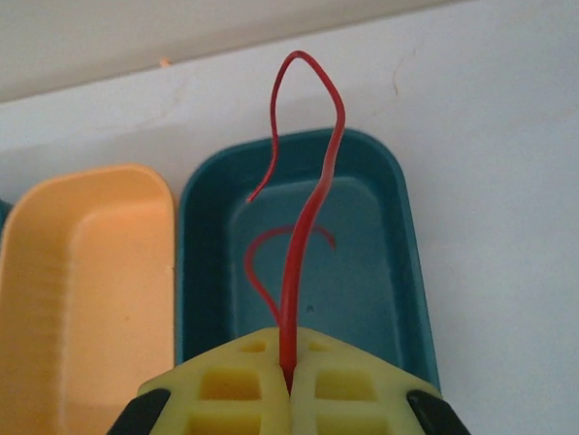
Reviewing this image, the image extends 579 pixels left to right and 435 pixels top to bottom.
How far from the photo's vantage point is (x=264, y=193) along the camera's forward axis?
335 mm

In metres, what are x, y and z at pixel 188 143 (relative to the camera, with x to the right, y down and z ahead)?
(-0.100, -0.073, 0.374)

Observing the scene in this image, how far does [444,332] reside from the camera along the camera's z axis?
281 mm

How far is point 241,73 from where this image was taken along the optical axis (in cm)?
38.0

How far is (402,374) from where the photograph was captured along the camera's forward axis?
0.070 metres

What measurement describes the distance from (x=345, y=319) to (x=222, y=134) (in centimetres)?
20.5

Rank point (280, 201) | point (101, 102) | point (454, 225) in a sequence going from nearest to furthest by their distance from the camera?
point (454, 225) < point (280, 201) < point (101, 102)

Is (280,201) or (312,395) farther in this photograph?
(280,201)

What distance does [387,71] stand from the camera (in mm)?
342

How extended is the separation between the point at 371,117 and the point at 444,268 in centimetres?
14.1

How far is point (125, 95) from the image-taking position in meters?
0.409

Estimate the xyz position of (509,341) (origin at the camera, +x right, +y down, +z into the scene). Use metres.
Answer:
(0.155, 0.087, 0.270)

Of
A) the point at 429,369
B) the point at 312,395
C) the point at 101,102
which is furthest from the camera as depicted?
the point at 101,102

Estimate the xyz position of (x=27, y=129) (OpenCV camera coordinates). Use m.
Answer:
(-0.304, -0.102, 0.432)

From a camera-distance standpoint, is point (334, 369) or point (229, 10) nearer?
point (334, 369)

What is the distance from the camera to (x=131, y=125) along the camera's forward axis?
397 mm

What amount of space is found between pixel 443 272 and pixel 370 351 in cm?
8.1

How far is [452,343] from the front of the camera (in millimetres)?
278

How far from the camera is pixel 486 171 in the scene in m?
0.301

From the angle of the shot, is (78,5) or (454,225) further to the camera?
(78,5)

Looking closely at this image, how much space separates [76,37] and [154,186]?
19.2 cm

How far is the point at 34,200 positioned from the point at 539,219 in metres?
0.411

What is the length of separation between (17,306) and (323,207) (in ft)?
0.894
